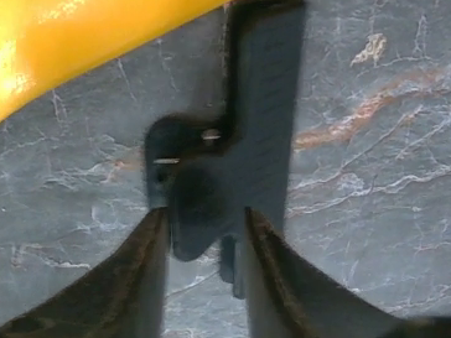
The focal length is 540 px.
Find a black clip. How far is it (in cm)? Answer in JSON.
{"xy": [216, 160], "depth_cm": 14.6}
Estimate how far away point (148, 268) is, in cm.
10.4
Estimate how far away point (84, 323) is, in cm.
7.4
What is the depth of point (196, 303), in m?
0.196
